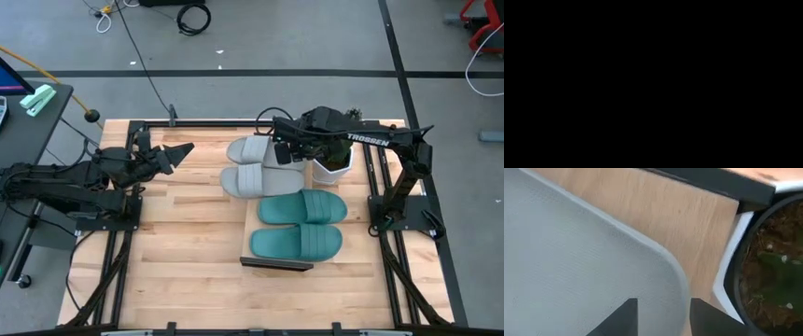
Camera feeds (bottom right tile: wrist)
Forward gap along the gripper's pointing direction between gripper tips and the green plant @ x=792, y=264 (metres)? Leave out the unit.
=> 0.038
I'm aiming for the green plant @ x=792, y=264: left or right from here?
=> right
